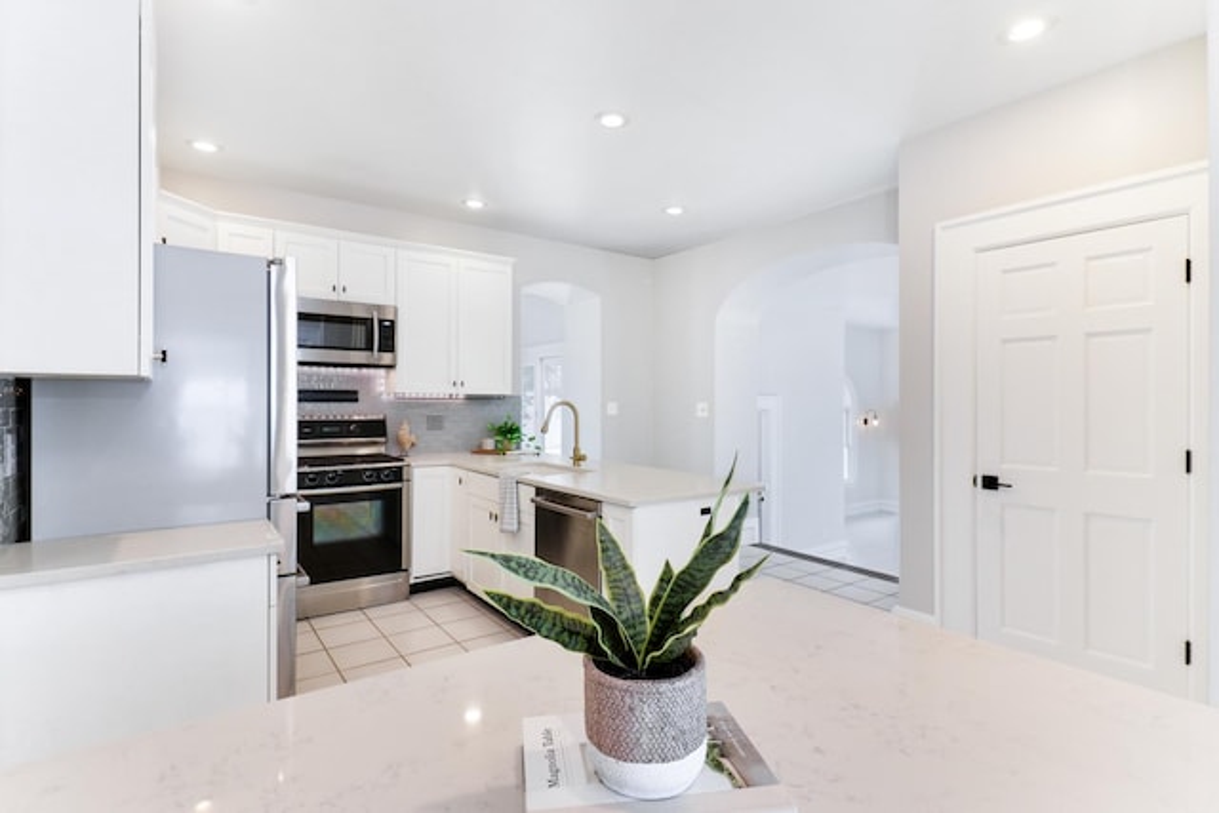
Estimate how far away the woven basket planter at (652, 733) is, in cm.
61.3
